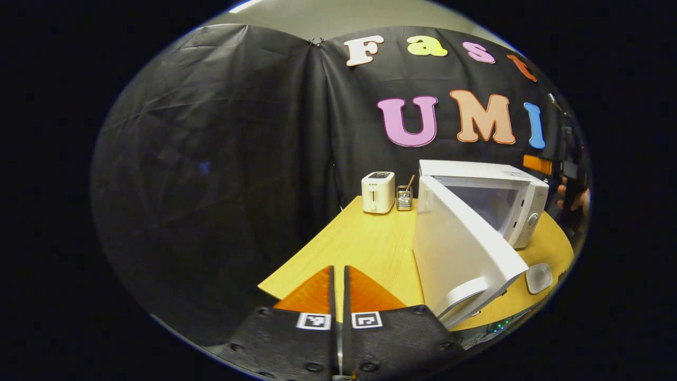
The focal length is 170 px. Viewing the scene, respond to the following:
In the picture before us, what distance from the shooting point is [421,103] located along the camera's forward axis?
0.595m

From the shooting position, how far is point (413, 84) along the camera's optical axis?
580 mm

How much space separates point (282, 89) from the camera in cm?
55.6

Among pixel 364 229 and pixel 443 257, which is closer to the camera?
pixel 443 257

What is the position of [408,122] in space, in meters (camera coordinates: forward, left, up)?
(0.664, -0.319, 0.364)

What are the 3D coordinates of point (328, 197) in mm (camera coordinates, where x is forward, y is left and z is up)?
(883, 52, -29)

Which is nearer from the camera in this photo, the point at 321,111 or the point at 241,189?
the point at 241,189

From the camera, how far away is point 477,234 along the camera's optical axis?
12.2cm

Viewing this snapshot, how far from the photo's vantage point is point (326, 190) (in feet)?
2.856

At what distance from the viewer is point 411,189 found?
0.627 metres

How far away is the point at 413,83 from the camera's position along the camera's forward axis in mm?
578

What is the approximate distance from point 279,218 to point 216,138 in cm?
38.6

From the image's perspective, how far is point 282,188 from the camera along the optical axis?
0.606 m

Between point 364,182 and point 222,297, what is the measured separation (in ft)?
2.273

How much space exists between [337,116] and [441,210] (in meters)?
0.774

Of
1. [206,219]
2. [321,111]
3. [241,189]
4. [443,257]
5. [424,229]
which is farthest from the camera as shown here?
[321,111]

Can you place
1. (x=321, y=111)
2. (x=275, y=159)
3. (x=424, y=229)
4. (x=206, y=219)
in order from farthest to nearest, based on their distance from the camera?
(x=321, y=111), (x=275, y=159), (x=206, y=219), (x=424, y=229)

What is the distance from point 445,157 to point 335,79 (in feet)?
2.430

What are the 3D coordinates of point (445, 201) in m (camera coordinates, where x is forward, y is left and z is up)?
(0.209, -0.156, -0.014)

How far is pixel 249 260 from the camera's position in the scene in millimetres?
466

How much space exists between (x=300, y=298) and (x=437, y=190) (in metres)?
0.266

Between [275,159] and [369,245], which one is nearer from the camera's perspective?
[369,245]

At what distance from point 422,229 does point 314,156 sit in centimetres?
61.4
